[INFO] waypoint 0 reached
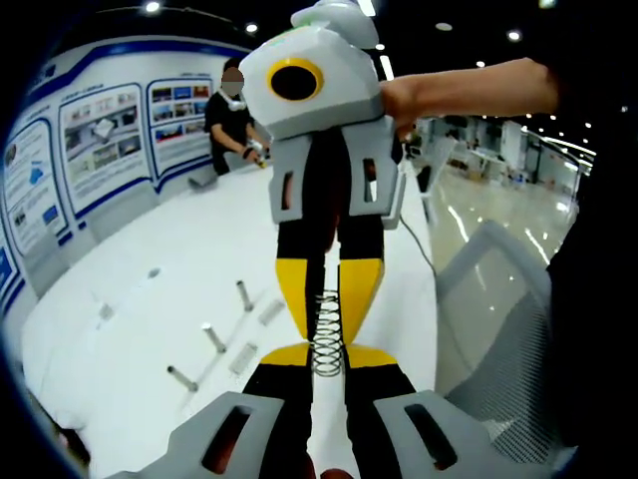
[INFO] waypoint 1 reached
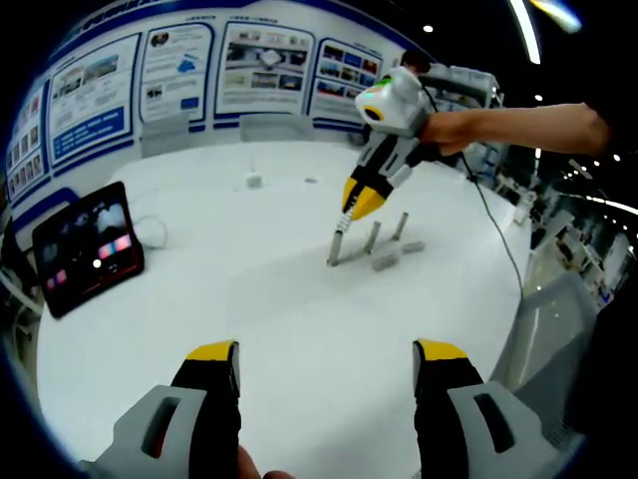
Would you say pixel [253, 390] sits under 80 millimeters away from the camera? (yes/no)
no
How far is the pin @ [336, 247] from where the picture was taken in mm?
Roughly 292 millimeters.
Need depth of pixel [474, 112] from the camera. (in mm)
Looks like 185 millimeters.
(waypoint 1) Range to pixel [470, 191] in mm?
The camera is 966 millimeters from pixel [470, 191].
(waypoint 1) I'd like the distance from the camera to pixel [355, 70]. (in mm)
Depth: 1890 millimeters.
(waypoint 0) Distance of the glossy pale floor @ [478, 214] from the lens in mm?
It's about 2451 millimeters away.
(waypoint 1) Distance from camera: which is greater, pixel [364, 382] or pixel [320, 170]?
The farther one is pixel [320, 170].
